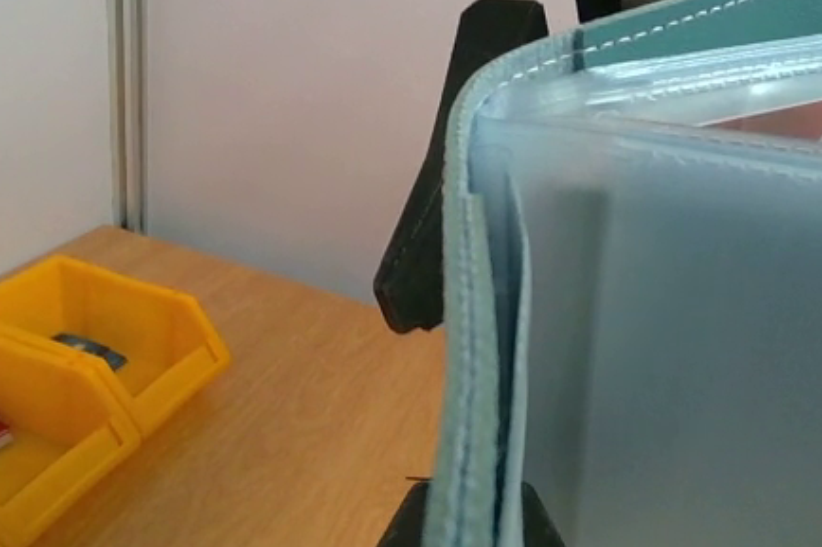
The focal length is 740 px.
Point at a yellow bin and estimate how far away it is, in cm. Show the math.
Pixel: (150, 322)
Edge pixels: (17, 272), (201, 386)
Span in the image = √((201 − 17)² + (386 − 272)²) = 216 px
True span ≈ 18.5 cm
Distance from the camera = focal length × true span / span in the image = 740 × 18.5 / 216 = 63.4 cm
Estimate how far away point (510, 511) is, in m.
0.077
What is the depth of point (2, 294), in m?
0.601
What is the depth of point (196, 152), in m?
0.866
